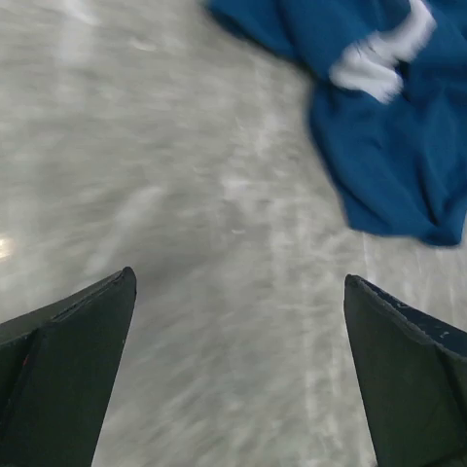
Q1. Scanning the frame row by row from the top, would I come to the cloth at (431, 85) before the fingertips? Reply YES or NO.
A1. YES

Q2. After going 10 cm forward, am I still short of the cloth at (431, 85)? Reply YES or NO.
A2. YES

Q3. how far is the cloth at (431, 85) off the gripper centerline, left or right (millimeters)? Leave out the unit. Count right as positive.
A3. 185

